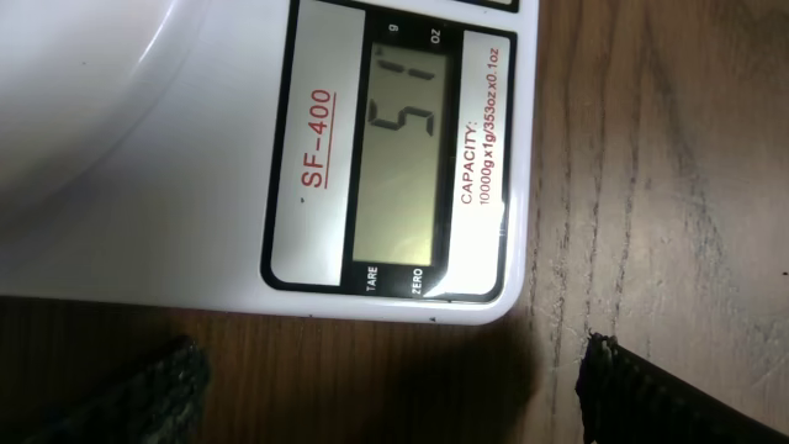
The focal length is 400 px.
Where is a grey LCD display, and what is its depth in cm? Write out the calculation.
Pixel: (407, 90)
Opposite edges: (392, 262), (410, 50)
Apparent span = √((410 − 392)² + (262 − 50)²) = 213 px
Actual span ≈ 5.2 cm
Distance from the camera = focal length × actual span ÷ apparent span = 400 × 5.2 ÷ 213 = 9.8 cm
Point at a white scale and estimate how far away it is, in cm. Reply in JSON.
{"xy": [266, 148], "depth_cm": 9.0}
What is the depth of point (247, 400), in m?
0.105
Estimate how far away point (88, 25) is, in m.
0.072
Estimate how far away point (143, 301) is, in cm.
8.3
